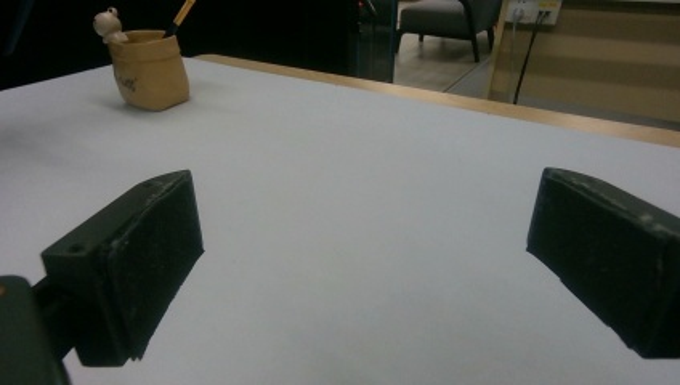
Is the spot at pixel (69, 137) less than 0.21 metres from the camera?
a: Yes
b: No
b
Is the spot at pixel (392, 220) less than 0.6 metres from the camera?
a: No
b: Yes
b
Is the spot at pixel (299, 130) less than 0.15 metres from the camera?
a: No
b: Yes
a
